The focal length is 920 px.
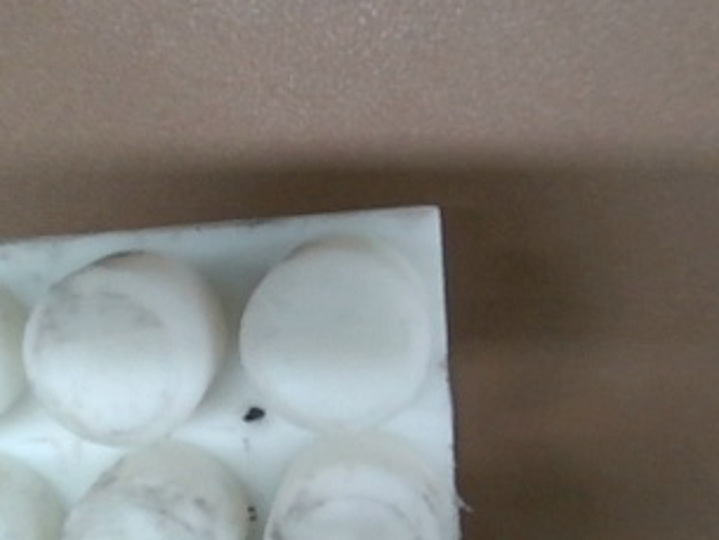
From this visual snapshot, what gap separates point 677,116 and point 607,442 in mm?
54

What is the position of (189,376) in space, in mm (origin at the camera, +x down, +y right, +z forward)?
(15, -24, 129)

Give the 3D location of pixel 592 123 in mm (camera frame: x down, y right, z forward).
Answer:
(-22, 36, 144)

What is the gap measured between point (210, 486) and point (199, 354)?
2.2 cm

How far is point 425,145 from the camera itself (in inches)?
5.75

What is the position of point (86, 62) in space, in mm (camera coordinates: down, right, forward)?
(-33, -43, 146)

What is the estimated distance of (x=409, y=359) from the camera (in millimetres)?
127

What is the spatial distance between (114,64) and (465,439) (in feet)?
0.276

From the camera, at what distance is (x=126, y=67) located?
0.479 feet

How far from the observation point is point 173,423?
131 mm

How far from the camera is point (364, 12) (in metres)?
0.143

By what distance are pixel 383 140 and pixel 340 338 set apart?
0.119 feet

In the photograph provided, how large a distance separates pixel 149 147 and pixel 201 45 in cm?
1.8

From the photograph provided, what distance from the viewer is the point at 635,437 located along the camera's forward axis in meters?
0.153

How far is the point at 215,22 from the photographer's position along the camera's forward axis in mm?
144

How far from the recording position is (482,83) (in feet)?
0.472

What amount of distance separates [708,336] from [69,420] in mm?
101

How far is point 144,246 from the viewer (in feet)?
0.455
